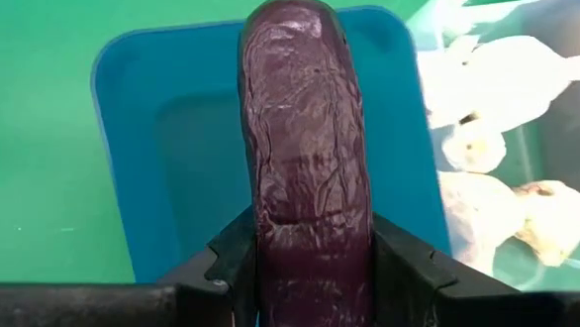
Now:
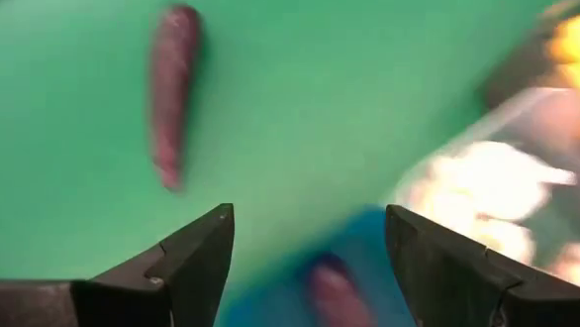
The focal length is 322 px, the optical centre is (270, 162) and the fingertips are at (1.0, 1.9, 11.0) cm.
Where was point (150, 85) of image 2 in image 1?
out of view
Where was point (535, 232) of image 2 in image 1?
[508, 145]
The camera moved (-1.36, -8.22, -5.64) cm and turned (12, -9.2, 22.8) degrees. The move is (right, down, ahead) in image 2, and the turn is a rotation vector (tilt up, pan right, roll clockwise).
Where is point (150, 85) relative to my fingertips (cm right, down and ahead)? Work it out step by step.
Match in image 1: out of view, so can't triangulate
Depth by eye: about 27.9 cm
Right of the camera = (x - centre x) * depth / focal length = (150 - 270) * 27.9 / 322 = -10.4 cm
Down from the camera = (y - centre y) * depth / focal length = (85 - 162) * 27.9 / 322 = -6.7 cm
Offset = (right, down, depth) - fingertips = (-10.4, -6.7, 27.9) - (1.0, 1.9, 11.0) = (-11.4, -8.6, 16.9) cm
Between the fingers? no
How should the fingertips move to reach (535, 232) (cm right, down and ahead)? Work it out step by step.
Match in image 1: (508, 145)
Lens distortion: small
With the camera's turn undone = (508, 145) rotated by (-12, 9.2, -22.8) degrees = (576, 100)
Disparity in y = 100 - 232 = -132 px
Pixels from centre = 100 - 162 = -62 px
Depth = (focal length * move down - pixels from centre * move ahead) / disparity = (322 * (-8.22) - (-62) * (-5.64)) / (-132) = (-2646.84 - 349.68) / (-132) = -2996.52 / (-132) = 22.7 cm
Right of the camera: about 19.0 cm
Down from the camera: about 5.0 cm
Offset = (right, down, depth) - fingertips = (19.0, 5.0, 22.7) - (1.0, 1.9, 11.0) = (18.0, 3.1, 11.7) cm
Between the fingers? no
